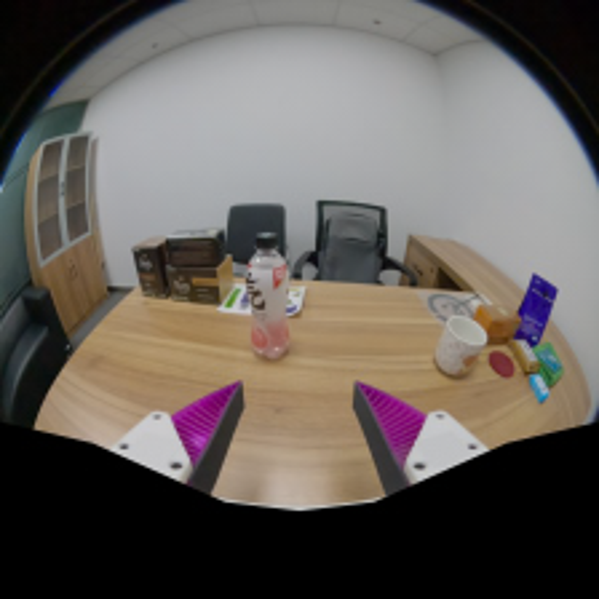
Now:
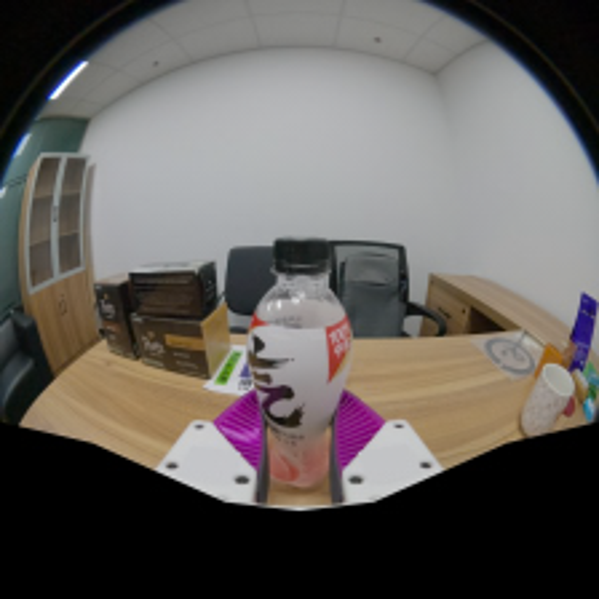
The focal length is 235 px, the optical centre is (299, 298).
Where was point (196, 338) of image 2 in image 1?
[213, 278]
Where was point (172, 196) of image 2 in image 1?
[176, 160]
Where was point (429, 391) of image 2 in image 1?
[364, 319]
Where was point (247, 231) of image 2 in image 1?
[246, 189]
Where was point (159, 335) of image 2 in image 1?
[187, 278]
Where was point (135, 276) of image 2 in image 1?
[169, 241]
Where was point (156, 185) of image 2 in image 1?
[160, 151]
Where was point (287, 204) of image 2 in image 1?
[282, 165]
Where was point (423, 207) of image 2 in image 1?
[411, 173]
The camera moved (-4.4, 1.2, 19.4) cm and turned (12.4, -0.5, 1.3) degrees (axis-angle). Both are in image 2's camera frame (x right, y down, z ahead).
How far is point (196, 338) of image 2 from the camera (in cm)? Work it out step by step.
Same point in image 1: (213, 278)
Lens distortion: too large to triangulate
Depth ≈ 30.3 cm
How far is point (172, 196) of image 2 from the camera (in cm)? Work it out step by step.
Same point in image 1: (176, 160)
Lens distortion: too large to triangulate
Depth ≈ 139.5 cm
